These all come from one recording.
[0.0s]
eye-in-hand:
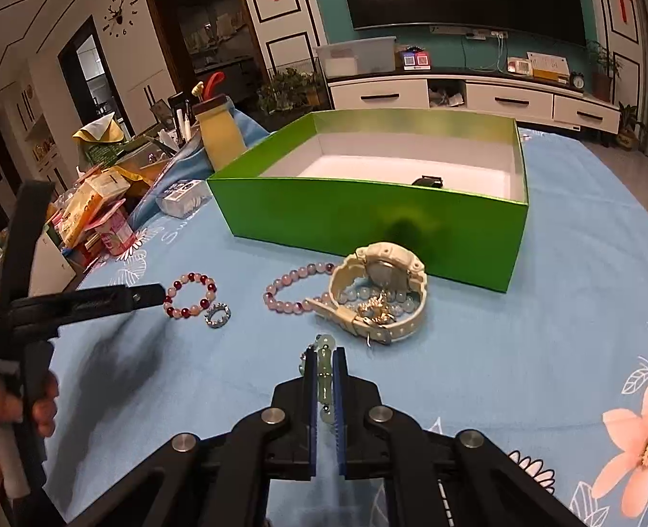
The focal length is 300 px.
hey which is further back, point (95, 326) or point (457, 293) Point (95, 326) lies farther out.
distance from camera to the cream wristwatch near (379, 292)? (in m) Somewhere near 0.202 m.
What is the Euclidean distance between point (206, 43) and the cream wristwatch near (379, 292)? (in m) Around 4.481 m, point to point.
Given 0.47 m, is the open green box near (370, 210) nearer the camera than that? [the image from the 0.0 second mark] yes
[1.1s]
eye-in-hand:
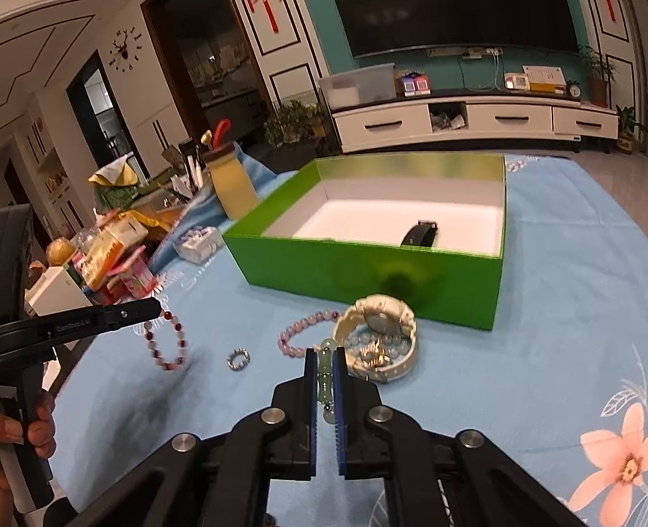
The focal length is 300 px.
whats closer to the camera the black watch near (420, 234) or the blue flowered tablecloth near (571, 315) The blue flowered tablecloth is closer.
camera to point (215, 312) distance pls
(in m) Roughly 0.323 m.
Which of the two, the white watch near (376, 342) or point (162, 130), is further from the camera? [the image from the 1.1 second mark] It would be point (162, 130).
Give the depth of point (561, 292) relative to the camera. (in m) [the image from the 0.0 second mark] Its depth is about 0.167 m.
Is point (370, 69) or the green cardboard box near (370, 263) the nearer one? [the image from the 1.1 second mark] The green cardboard box near (370, 263), it seems.
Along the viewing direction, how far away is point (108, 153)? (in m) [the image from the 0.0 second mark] That's 0.528 m.
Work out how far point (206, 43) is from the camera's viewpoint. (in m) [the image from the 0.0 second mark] Depth: 2.983 m.
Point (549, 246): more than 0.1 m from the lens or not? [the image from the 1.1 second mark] yes
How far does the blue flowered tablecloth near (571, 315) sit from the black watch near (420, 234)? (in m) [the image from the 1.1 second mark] Best guess: 0.170 m.
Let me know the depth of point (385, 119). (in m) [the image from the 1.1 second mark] Approximately 1.641 m.
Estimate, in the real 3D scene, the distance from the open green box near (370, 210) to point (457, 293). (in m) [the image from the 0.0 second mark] I get 0.085 m.
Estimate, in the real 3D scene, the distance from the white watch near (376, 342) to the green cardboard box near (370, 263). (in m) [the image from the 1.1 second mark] Roughly 0.060 m in a straight line.
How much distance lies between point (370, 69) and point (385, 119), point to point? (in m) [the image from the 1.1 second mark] Just about 0.334 m.
